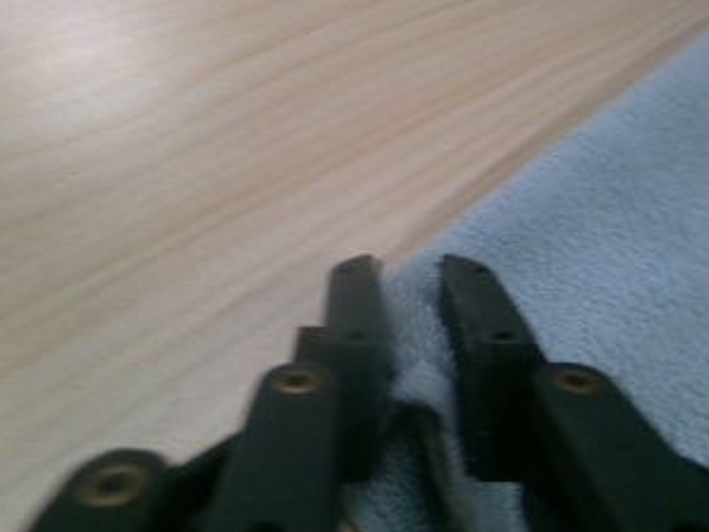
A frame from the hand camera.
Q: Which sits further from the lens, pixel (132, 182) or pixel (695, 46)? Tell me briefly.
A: Pixel (695, 46) is the more distant one.
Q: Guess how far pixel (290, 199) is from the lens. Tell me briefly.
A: Depth: 14 centimeters.
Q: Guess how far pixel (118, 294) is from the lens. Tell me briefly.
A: Roughly 12 centimeters from the viewpoint.
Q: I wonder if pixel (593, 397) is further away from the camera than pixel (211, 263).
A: nope
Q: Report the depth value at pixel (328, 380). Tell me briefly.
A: Looks like 7 centimeters.
